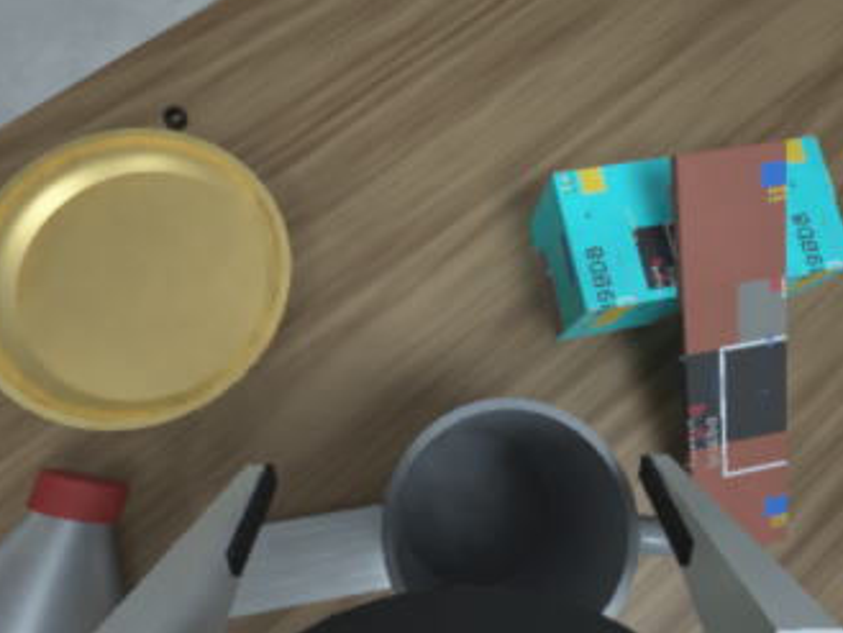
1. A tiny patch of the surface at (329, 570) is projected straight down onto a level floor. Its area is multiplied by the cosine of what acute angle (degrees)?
0°.
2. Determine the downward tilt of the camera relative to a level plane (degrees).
75°.
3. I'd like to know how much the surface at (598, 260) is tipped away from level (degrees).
0°.
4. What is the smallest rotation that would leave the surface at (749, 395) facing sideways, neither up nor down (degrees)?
65°.
